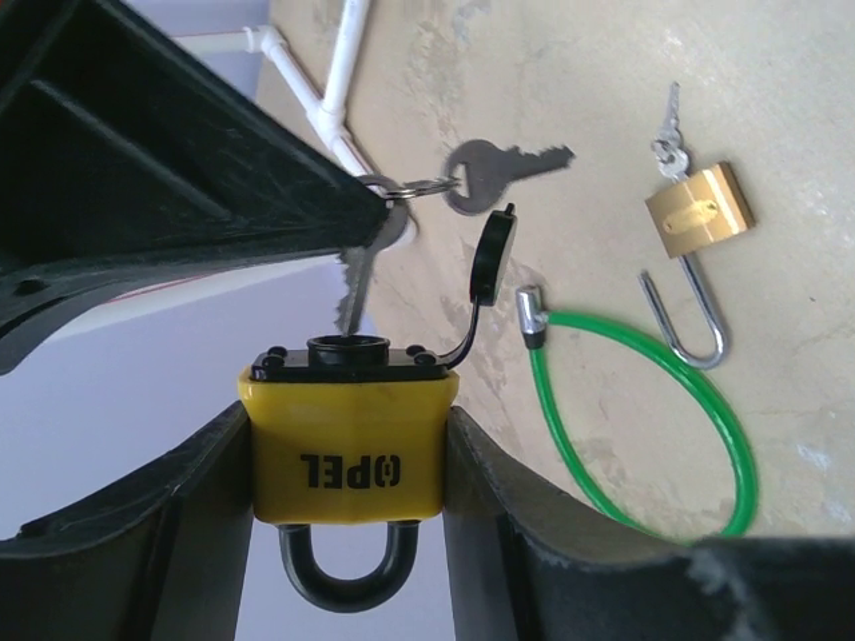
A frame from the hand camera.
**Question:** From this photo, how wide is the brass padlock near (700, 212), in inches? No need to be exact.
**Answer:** about 2 inches

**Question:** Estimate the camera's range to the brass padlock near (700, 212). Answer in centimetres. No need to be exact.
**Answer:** about 36 centimetres

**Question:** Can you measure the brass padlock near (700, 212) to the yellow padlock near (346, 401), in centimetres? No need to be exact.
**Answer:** about 33 centimetres

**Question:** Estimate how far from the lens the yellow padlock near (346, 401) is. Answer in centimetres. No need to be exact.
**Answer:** about 12 centimetres

